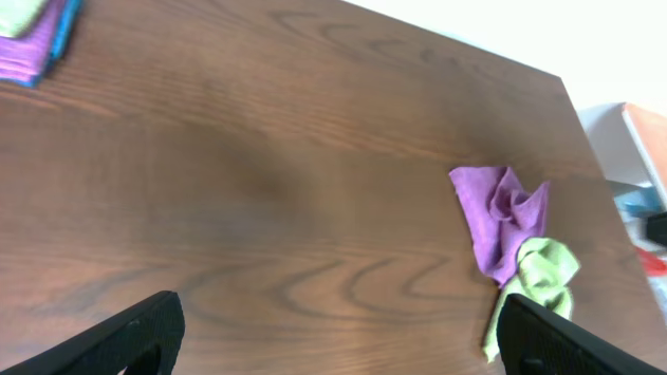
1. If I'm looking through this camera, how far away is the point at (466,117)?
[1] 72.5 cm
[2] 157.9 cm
1
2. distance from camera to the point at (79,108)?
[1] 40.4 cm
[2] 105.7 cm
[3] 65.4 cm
1
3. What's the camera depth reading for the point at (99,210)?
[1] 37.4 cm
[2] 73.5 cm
1
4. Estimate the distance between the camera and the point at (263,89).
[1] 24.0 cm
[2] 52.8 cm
2
